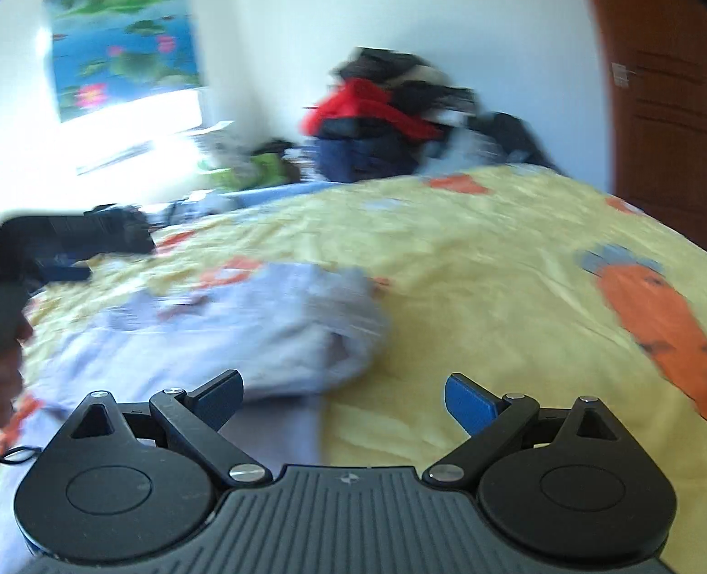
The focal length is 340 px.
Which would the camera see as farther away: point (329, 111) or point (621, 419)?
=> Point (329, 111)
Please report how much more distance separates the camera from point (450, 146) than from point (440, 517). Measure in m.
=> 1.47 meters
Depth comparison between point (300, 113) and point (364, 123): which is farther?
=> Point (300, 113)
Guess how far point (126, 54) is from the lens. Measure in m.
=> 1.57 meters
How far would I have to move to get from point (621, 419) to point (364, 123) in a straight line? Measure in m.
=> 1.52 meters
